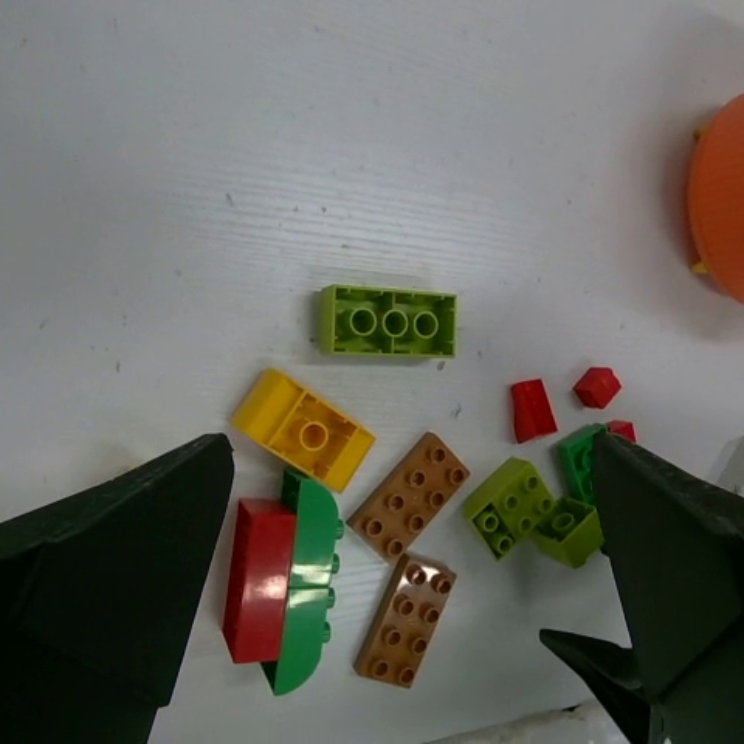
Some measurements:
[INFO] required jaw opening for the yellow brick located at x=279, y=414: 3.1 cm
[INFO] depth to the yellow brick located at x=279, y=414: 26.8 cm
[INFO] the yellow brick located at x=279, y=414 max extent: 6.0 cm
